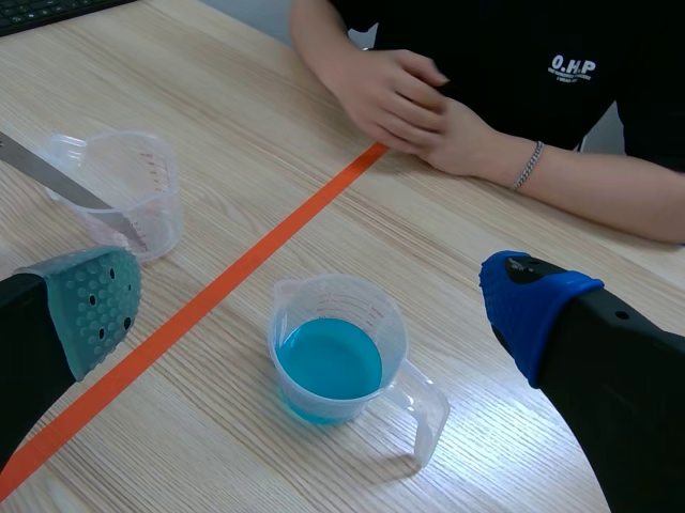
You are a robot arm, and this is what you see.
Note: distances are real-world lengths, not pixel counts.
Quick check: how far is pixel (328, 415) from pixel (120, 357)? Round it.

7 inches

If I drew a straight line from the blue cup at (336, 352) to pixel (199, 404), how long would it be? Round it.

4 inches

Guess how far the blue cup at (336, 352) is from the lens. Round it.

13 inches

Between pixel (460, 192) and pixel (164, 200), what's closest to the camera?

pixel (164, 200)

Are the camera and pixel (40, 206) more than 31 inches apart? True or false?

false

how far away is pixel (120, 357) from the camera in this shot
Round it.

13 inches

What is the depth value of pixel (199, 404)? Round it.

12 inches

